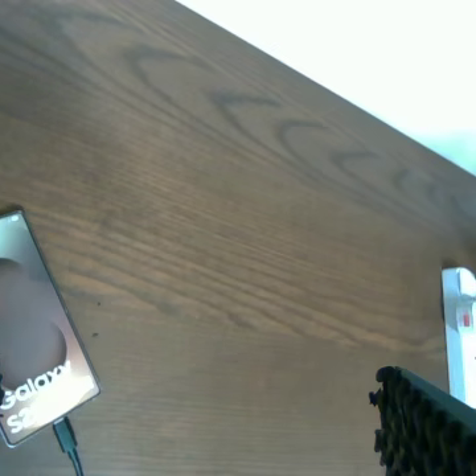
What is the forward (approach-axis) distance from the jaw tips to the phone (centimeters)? 19.9
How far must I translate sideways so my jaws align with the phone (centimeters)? left by 14.9
